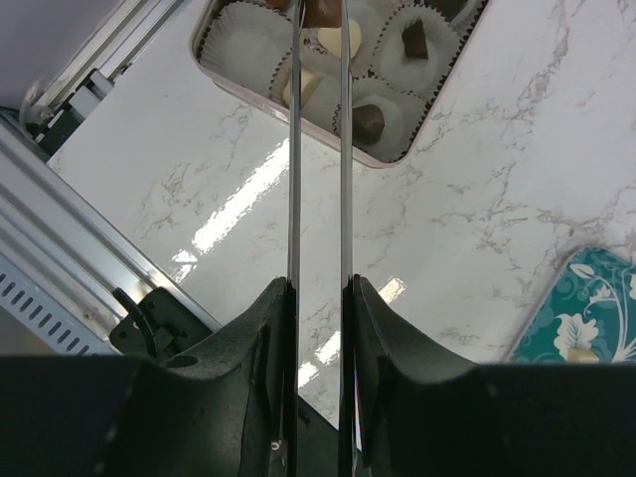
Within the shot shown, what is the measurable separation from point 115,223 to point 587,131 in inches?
17.14

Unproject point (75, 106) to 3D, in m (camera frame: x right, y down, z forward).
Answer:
(-0.227, -0.122, 0.352)

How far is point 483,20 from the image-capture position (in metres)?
0.332

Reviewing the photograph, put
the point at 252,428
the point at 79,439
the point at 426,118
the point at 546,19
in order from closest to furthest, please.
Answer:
1. the point at 79,439
2. the point at 252,428
3. the point at 426,118
4. the point at 546,19

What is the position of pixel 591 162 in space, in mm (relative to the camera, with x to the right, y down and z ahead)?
(245, -71, 353)

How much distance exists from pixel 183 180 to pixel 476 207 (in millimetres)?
267

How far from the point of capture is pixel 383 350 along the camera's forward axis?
0.267ft

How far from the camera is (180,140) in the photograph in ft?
1.123

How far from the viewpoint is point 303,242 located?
35.8 centimetres

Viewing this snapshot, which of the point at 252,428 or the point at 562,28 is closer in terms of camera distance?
the point at 252,428

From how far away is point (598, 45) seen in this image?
0.338m

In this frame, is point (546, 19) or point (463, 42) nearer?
point (463, 42)

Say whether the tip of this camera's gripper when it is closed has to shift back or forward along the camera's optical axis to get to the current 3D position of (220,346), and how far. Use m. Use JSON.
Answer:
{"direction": "back", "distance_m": 0.064}

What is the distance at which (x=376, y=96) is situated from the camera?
0.317m

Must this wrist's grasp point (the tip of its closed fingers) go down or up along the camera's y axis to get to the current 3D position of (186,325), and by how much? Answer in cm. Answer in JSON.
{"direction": "down", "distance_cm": 6.0}

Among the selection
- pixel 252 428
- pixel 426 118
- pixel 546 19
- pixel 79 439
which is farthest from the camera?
pixel 546 19

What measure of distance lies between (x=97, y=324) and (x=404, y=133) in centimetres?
32.8

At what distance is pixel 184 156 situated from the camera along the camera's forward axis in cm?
34.4

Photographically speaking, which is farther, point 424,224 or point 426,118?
point 424,224

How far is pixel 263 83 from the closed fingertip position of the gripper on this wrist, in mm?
224

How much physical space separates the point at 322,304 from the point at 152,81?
24.8 cm

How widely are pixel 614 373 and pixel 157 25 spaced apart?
0.409 meters

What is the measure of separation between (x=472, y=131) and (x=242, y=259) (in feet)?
0.778

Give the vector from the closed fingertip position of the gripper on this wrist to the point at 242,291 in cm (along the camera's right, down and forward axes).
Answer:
(-7.3, 3.0, 21.5)

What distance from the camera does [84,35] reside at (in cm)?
35.7

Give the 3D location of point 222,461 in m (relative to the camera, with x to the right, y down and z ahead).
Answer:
(-0.016, 0.034, 0.060)

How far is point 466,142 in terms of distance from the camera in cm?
34.8
